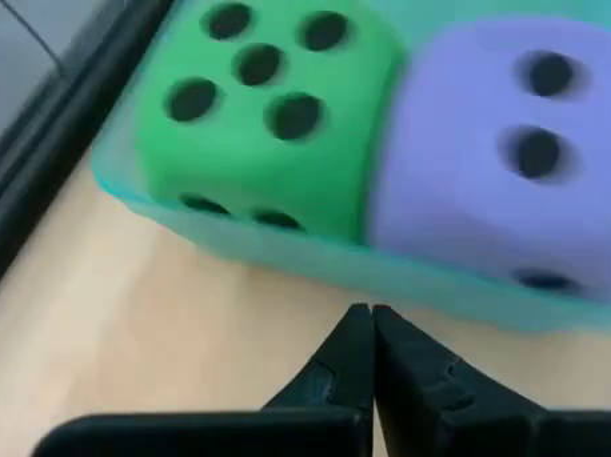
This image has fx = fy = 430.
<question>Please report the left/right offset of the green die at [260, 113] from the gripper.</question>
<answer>left 3.0 cm</answer>
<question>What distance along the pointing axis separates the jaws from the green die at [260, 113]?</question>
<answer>3.3 cm</answer>
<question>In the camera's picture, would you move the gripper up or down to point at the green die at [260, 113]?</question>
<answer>up</answer>
